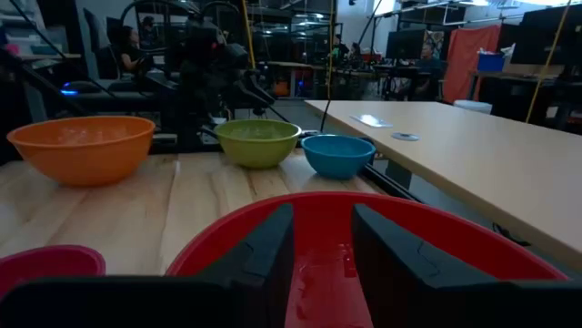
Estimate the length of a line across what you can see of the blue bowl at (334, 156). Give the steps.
Real span: about 12.5 cm
Edge pixels: (304, 153), (368, 160)
Span in the image = sqrt((368 - 304)^2 + (160 - 153)^2) = 64 px
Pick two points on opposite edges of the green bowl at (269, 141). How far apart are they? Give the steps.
Real span: about 15.5 cm
Edge pixels: (221, 143), (296, 143)
Span in the image = 296 - 221 = 75 px
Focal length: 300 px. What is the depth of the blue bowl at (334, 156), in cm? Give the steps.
Depth = focal length * real span / span in the image = 300 * 12.5 / 64 = 58.6 cm
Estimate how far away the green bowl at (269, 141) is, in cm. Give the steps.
Depth = focal length * real span / span in the image = 300 * 15.5 / 75 = 62.0 cm
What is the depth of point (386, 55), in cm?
473.9
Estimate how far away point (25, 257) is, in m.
0.277
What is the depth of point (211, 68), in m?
0.607
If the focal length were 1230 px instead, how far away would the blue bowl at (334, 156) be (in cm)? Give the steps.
Depth = focal length * real span / span in the image = 1230 * 12.5 / 64 = 240.2 cm
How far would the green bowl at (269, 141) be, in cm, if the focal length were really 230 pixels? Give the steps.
Depth = focal length * real span / span in the image = 230 * 15.5 / 75 = 47.5 cm
